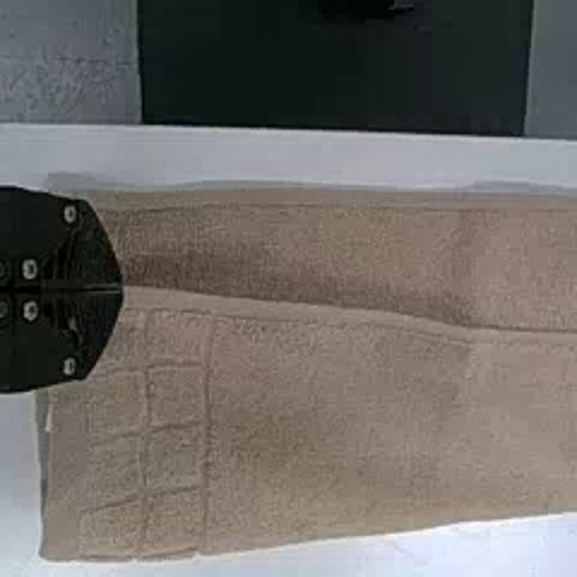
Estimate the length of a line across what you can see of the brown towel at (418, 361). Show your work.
True span ≈ 20.2 cm
Opposite edges: (418, 195), (418, 527)
Span in the image = 527 − 195 = 332 px
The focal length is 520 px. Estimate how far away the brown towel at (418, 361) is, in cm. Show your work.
Distance from the camera = focal length × true span ÷ span in the image = 520 × 20.2 ÷ 332 = 31.6 cm
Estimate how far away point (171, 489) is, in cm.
26.9
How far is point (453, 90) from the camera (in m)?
0.78
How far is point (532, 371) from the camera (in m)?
0.33
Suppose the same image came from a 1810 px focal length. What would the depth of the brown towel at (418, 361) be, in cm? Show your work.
Distance from the camera = focal length × true span ÷ span in the image = 1810 × 20.2 ÷ 332 = 110.1 cm
